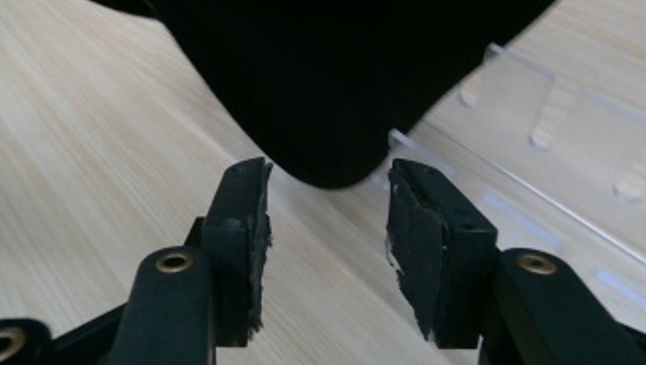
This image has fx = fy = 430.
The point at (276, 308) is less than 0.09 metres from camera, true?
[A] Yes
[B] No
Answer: [B] No
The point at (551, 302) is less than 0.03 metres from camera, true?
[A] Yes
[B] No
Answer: [B] No
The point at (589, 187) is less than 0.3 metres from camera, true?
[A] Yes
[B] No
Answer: [A] Yes
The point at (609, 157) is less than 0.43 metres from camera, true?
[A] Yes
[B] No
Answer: [A] Yes
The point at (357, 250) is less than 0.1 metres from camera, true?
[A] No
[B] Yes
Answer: [A] No
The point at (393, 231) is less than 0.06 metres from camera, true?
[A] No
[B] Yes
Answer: [A] No
